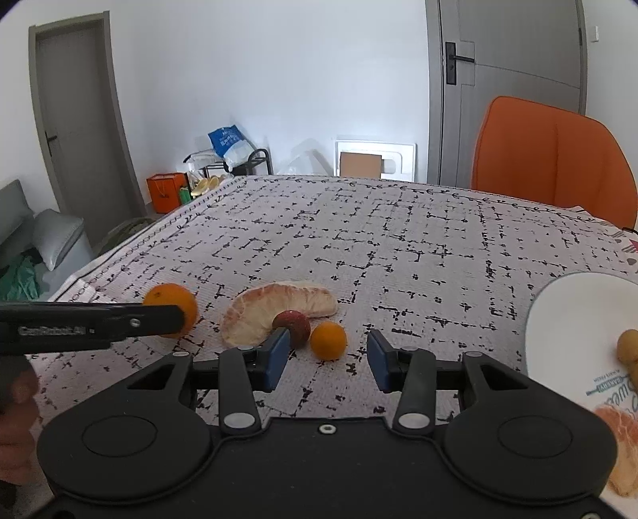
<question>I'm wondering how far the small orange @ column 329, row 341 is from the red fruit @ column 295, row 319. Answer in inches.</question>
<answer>roughly 1.0 inches</answer>
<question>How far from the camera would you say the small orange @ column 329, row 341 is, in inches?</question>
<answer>Approximately 7.1 inches.</answer>
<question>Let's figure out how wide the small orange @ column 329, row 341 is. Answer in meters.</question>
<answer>0.023 meters, roughly.</answer>
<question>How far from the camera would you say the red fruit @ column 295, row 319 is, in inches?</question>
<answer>The depth is 7.5 inches.</answer>
